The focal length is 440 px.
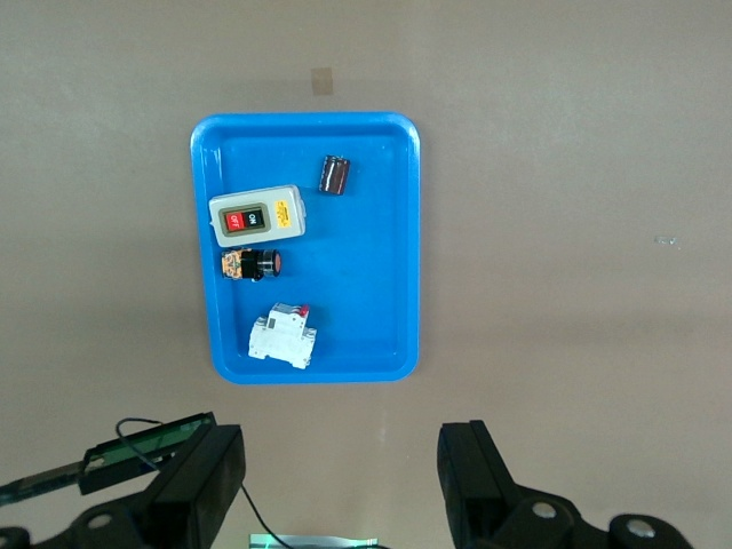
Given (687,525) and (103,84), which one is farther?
(687,525)

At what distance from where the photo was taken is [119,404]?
0.609 metres

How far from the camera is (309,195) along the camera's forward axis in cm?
54.6

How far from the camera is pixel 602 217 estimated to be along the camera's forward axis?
1.834 feet

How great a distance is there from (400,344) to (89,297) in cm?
41.0

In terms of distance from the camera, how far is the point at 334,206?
0.550 meters

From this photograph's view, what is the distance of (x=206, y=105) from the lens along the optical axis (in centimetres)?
51.9

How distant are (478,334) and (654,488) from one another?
37.6 cm

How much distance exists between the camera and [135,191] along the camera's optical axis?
541 millimetres

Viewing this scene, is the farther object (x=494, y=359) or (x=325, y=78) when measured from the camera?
(x=494, y=359)

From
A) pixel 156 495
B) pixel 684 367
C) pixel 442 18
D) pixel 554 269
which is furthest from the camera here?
pixel 684 367

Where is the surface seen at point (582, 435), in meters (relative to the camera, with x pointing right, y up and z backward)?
(0.307, -0.224, -0.634)

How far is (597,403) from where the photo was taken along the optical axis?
62.2 centimetres

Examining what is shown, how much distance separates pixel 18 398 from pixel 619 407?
2.747 ft

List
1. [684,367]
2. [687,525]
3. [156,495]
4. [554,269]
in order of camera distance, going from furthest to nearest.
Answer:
[687,525] → [684,367] → [554,269] → [156,495]

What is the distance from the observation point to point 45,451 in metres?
0.625

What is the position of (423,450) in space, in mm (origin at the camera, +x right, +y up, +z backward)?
(78, -245, -635)

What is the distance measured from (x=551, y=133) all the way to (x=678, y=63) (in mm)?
163

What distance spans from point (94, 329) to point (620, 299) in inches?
27.53

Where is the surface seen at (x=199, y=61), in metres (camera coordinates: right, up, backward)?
(-0.196, 0.252, -0.507)

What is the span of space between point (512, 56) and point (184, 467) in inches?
21.27

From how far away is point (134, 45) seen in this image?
1.647 ft

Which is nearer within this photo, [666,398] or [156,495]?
[156,495]
